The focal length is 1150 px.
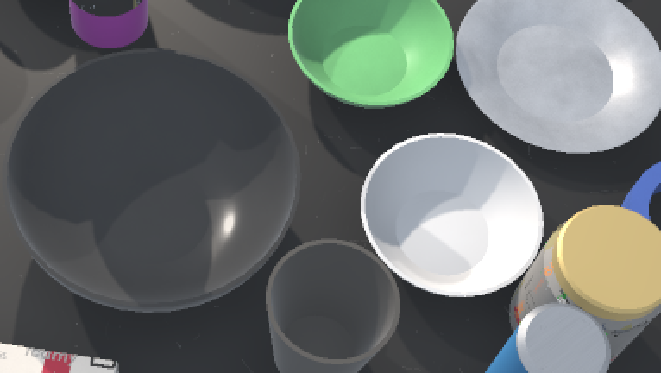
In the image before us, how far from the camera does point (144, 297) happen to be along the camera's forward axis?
75.1 centimetres

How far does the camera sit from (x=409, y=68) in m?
0.886

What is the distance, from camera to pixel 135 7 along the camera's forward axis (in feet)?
2.759

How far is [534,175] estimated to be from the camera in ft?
2.820

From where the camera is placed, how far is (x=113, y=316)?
0.764 m

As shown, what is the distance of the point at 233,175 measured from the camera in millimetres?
814

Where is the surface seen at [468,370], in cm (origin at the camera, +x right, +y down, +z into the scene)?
(9.2, 12.3, 77.8)

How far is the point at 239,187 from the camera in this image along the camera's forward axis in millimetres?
810

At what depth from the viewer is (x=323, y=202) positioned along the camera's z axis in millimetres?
826

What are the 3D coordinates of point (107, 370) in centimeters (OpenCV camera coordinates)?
(-14.0, 11.5, 71.2)

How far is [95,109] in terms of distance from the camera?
2.643 ft
